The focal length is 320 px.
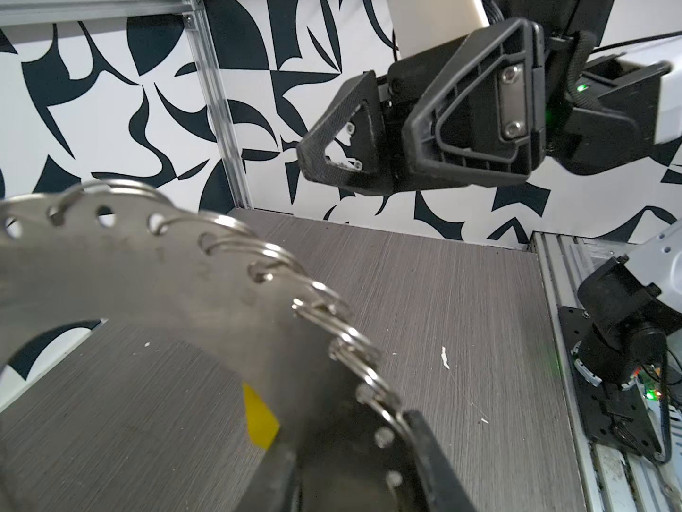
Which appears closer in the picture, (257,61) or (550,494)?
(550,494)

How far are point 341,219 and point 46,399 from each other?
611 millimetres

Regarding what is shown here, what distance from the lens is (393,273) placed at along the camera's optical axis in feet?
1.95

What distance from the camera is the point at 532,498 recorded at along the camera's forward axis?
0.32m

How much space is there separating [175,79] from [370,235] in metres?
0.50

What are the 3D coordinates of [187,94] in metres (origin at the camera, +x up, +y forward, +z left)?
(0.325, 0.684, 0.328)

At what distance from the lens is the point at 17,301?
0.230 ft

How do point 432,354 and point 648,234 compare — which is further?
point 648,234

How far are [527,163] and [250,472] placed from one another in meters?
0.39

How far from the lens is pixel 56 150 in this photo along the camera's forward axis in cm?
48.9

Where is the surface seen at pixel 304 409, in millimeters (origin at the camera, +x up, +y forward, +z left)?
(-31, 69, 8)

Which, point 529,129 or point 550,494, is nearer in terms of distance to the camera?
point 529,129

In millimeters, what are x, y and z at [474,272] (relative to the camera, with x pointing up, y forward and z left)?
(-28, 581, -250)

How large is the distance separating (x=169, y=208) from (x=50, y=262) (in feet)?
0.09

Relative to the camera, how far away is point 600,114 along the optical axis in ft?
0.65

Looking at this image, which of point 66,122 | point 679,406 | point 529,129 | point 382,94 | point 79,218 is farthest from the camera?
point 66,122

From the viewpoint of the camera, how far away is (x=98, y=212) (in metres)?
0.07

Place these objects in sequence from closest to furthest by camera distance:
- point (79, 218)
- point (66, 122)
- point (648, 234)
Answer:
1. point (79, 218)
2. point (66, 122)
3. point (648, 234)

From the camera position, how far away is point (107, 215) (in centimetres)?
6.5

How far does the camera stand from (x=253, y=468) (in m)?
0.36

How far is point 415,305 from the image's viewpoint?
0.53 m

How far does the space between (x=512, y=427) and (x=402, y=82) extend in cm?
38.4

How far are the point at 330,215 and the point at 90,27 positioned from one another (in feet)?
1.77
